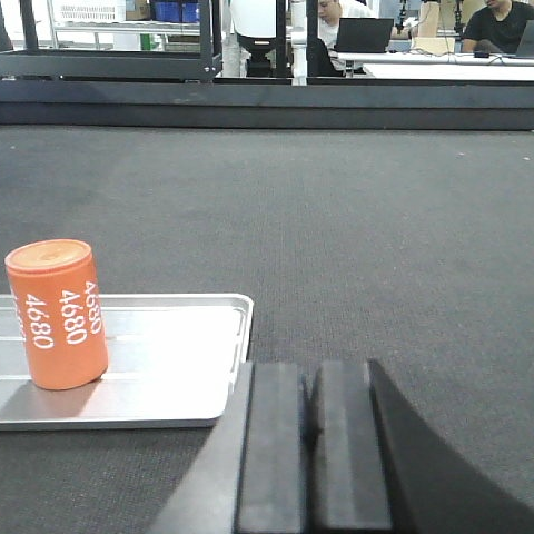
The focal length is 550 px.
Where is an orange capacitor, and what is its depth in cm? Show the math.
Pixel: (50, 273)
Endpoints: (45, 240), (74, 386)
Span in the image = sqrt((74 - 45)^2 + (386 - 240)^2) = 149 px
Real span ≈ 9.0 cm
Depth = focal length * real span / span in the image = 550 * 9.0 / 149 = 33.2 cm
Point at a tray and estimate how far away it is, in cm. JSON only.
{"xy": [176, 345], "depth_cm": 37.5}
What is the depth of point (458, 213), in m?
0.629
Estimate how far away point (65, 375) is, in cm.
32.7
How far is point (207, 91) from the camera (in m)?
1.008
